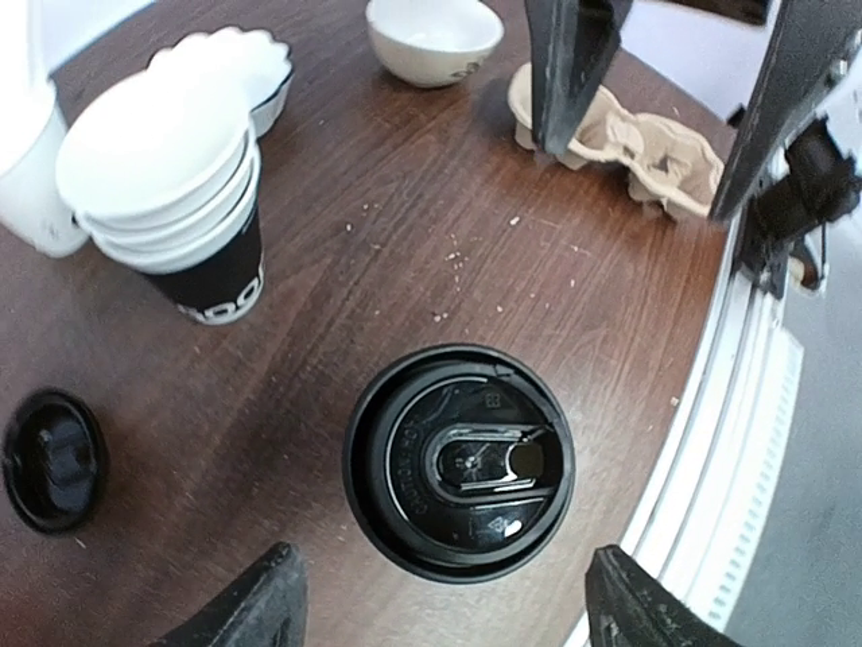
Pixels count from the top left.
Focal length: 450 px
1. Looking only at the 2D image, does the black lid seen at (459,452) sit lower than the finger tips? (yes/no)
no
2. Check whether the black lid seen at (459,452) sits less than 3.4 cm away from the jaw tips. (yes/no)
no
